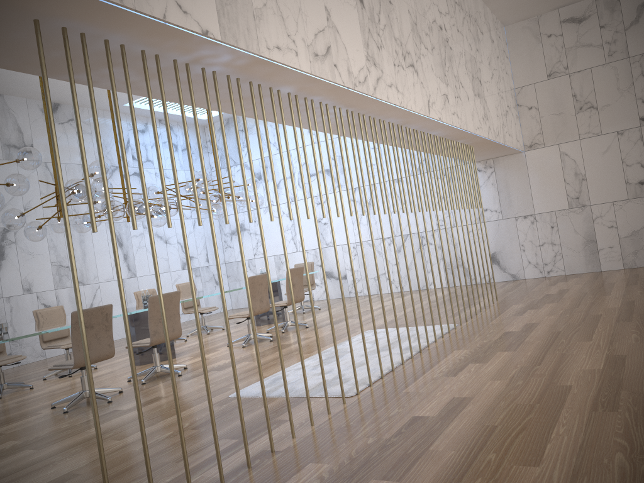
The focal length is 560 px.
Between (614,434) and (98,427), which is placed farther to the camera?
(614,434)

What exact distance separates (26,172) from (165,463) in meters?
8.76

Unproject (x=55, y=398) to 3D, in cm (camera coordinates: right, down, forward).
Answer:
(-307, 181, 643)

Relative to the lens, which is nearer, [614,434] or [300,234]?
[614,434]

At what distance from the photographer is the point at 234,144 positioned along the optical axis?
14.6 meters

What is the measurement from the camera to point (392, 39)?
5.61m

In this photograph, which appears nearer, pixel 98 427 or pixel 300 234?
pixel 98 427

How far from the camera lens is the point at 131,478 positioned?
11.4ft

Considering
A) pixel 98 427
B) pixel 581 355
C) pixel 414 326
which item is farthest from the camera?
pixel 414 326

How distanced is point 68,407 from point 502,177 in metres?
8.85

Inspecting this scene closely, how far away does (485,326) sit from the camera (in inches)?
263

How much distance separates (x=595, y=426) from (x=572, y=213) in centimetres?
828

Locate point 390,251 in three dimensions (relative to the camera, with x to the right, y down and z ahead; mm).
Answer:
(1550, 234, 12551)

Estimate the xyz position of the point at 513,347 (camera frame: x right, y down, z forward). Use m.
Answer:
(1.84, 1.02, 5.37)

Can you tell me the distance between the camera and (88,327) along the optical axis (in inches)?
226

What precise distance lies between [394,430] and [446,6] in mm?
6007

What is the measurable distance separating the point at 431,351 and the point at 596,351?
1.61 m

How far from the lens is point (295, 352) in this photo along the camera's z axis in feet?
22.8

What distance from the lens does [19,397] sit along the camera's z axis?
22.5 ft

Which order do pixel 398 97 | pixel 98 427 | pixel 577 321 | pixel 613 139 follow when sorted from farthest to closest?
pixel 613 139
pixel 577 321
pixel 398 97
pixel 98 427

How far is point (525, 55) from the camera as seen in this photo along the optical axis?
10828 millimetres

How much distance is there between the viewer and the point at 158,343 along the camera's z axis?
21.5ft

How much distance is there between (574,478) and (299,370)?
3.50m
